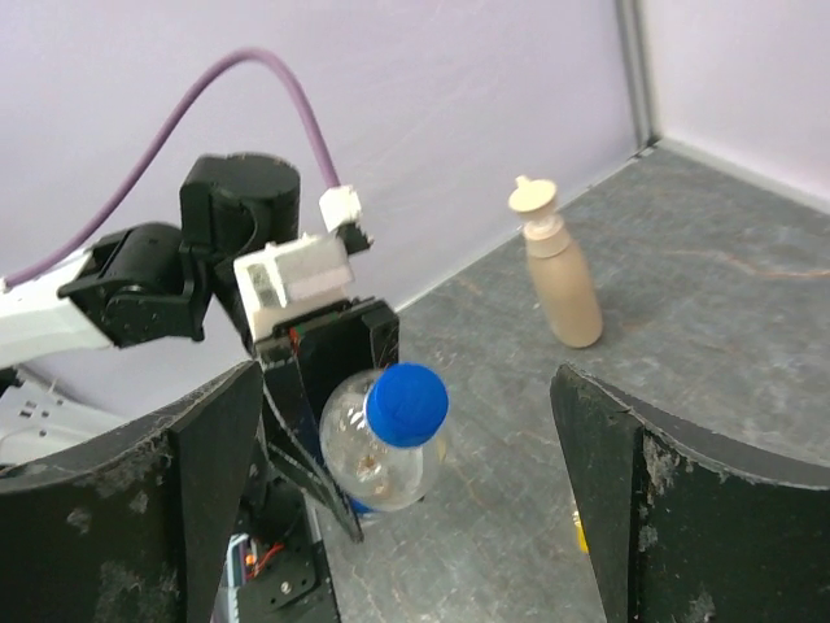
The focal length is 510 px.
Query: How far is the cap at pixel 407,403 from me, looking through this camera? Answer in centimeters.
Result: 19.0
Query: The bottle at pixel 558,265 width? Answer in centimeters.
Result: 5.7
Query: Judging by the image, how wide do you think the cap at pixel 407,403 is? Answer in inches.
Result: 1.1
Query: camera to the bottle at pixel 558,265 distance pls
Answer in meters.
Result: 0.535
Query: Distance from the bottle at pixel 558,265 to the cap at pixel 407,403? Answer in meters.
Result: 0.387
